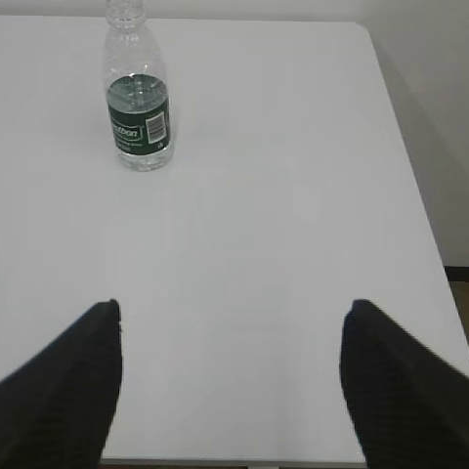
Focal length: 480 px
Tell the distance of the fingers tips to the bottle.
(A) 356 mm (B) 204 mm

A

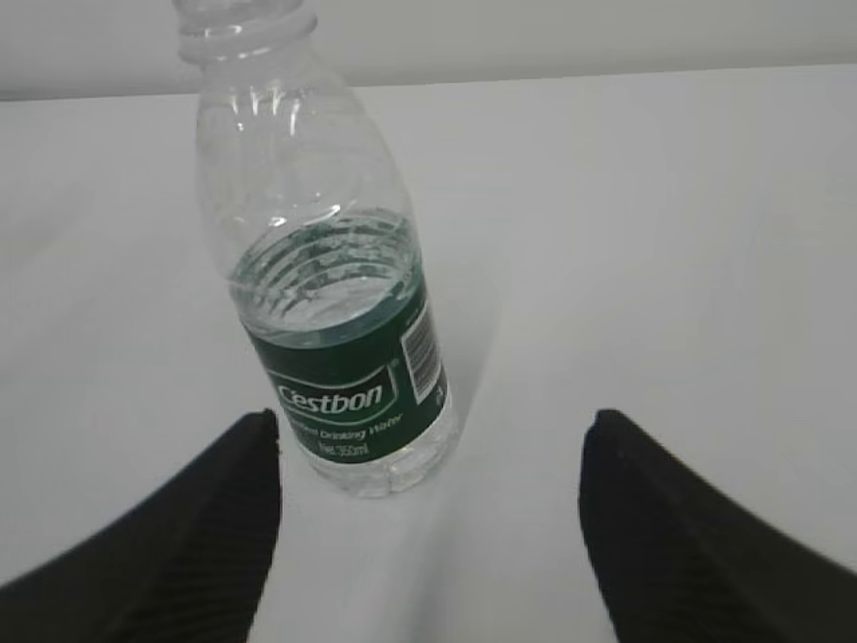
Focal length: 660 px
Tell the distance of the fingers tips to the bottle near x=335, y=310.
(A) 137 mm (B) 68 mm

B

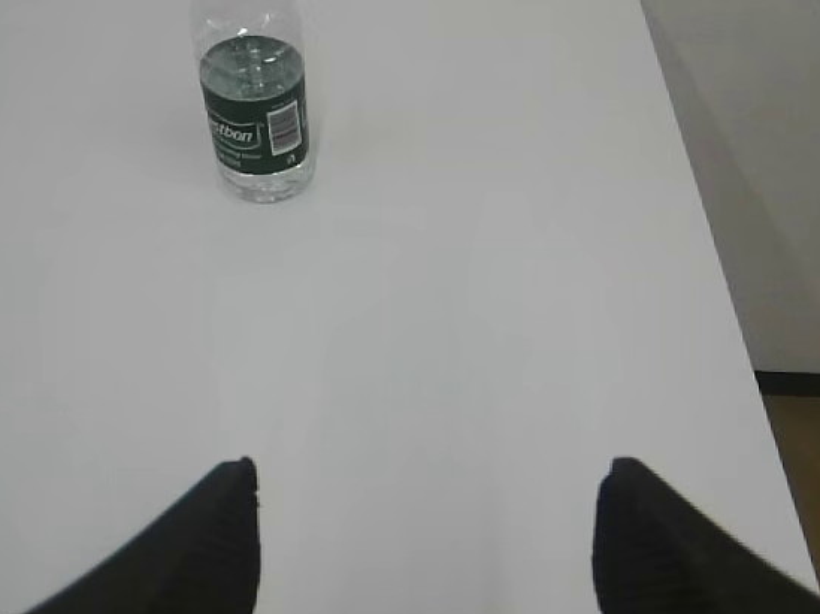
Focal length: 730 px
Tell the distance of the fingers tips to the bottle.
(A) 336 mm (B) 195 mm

A

